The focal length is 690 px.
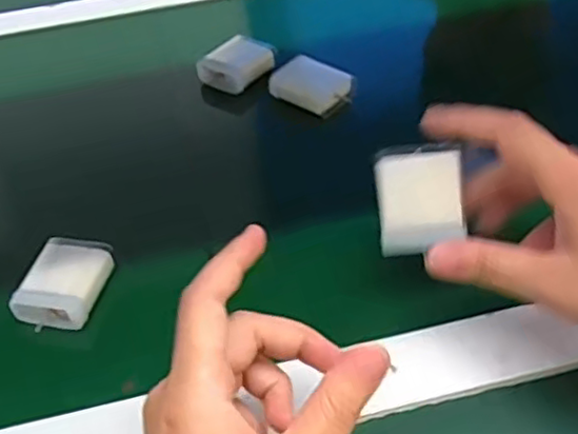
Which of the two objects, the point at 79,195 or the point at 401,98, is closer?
the point at 401,98

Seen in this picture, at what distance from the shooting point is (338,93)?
0.51 metres

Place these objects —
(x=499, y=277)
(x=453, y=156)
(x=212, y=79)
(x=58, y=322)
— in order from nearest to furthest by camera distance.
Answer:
(x=499, y=277)
(x=453, y=156)
(x=58, y=322)
(x=212, y=79)

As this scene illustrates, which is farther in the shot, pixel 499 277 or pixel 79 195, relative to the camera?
pixel 79 195

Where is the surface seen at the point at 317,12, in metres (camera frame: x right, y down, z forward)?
(0.055, -0.399, 1.353)

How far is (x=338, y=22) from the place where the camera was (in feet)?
4.39

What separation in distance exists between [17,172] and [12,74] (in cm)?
30.1

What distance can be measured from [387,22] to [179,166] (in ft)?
3.23

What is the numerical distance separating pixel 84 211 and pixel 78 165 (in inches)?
5.63

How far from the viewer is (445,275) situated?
1.061ft

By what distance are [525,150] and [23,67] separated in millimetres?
1789

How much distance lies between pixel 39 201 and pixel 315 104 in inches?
68.00

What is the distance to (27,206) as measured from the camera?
2.05 m

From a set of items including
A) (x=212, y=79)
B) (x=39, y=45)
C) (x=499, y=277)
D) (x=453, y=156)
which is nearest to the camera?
(x=499, y=277)

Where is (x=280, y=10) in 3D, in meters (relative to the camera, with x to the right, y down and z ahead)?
(-0.017, -0.419, 1.403)

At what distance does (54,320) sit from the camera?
37.8 cm

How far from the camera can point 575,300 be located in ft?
0.96

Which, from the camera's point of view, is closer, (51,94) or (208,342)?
(208,342)

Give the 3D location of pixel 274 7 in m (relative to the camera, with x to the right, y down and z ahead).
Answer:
(-0.030, -0.425, 1.410)

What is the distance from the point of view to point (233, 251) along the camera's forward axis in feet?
0.92

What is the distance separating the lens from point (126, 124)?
2.02 metres

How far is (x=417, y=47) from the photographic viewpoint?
4.127ft

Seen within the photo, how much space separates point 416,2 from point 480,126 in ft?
3.14
